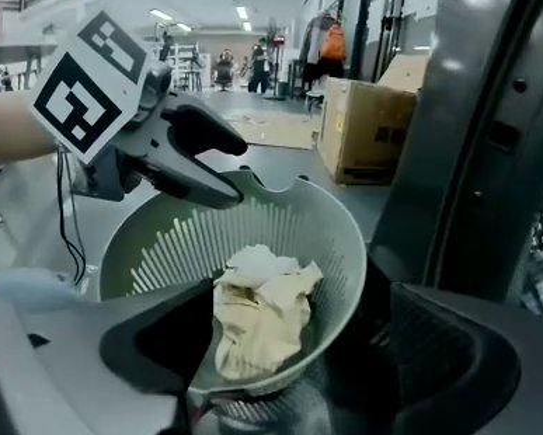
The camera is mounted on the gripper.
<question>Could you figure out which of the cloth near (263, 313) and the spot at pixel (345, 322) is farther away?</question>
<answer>cloth near (263, 313)</answer>
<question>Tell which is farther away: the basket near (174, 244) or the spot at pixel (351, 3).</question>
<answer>spot at pixel (351, 3)</answer>
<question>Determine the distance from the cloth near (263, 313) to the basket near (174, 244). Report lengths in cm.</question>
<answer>21.0</answer>
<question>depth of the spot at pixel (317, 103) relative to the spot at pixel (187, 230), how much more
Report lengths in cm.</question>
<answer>248.5</answer>
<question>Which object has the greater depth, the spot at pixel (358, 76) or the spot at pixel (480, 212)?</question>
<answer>spot at pixel (358, 76)</answer>
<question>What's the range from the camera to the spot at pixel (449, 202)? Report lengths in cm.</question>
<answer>11.7</answer>
